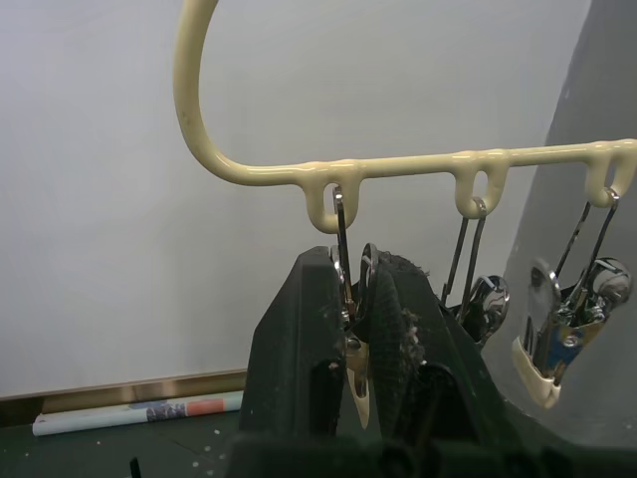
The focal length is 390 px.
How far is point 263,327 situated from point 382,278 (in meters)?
0.029

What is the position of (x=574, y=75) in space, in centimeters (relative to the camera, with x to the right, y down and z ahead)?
(48.8, -30.9, 73.1)

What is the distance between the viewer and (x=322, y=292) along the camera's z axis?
2.98 inches

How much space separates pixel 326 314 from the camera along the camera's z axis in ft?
0.230

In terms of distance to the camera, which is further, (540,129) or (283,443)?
(540,129)

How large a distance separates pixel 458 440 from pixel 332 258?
0.045m

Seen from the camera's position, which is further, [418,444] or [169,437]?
[169,437]

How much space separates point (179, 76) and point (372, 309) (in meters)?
0.073

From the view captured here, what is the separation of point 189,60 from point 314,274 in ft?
0.195

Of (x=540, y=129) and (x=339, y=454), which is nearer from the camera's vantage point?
(x=339, y=454)

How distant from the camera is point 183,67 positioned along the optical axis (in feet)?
0.307

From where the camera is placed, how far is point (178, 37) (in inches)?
3.56

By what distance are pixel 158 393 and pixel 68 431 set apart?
0.218 meters

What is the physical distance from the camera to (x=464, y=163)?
129 mm

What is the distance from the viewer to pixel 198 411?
3.185ft

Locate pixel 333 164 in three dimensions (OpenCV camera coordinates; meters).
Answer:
(0.005, -0.022, 0.119)

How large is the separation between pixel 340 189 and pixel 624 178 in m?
0.119

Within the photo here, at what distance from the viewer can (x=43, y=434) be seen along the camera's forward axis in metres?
0.936

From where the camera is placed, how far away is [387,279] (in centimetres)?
8.2

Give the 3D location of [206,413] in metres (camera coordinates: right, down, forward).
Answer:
(-0.279, 0.439, 0.974)

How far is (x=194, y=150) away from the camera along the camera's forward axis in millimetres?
108
